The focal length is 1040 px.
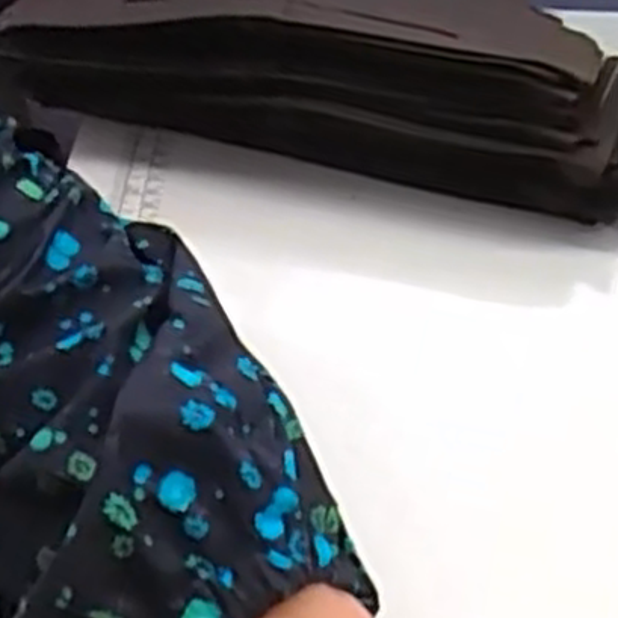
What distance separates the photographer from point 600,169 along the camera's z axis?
43.6cm

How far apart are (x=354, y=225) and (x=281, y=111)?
0.061 metres

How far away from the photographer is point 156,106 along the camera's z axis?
474 millimetres

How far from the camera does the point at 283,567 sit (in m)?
0.267

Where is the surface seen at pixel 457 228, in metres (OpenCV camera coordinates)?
(0.067, -0.036, 0.468)

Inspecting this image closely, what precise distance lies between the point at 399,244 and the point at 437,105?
0.064 metres

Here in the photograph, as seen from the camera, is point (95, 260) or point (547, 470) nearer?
point (95, 260)

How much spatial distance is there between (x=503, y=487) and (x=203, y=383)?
240 millimetres

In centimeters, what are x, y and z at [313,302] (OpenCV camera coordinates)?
(0.2, -0.3, 46.2)

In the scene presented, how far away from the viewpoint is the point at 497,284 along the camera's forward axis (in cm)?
44.8

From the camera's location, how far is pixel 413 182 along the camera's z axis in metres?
0.473

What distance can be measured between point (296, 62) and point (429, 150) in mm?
69

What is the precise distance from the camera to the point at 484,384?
1.535ft

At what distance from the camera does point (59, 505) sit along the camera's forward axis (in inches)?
11.43

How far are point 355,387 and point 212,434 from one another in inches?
8.43

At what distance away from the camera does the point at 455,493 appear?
1.610ft

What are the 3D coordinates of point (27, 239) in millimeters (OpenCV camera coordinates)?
(-87, -22, 324)

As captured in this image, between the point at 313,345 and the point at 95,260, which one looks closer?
the point at 95,260

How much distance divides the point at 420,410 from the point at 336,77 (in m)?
0.155

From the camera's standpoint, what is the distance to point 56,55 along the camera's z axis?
0.462 m
